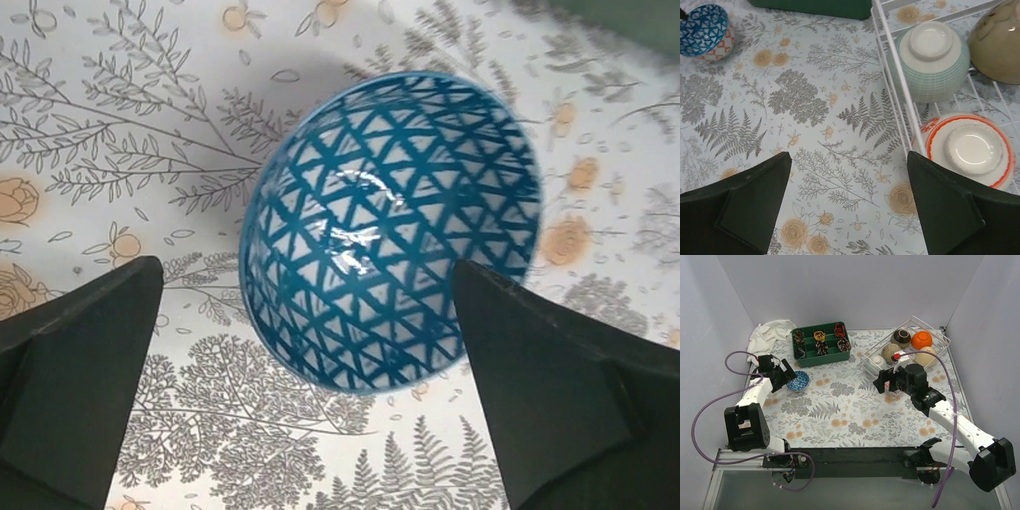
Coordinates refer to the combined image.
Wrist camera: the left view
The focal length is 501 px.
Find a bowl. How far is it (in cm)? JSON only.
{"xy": [393, 234], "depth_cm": 22.3}
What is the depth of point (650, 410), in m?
0.06
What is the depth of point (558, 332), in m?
0.09
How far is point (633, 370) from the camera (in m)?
0.07
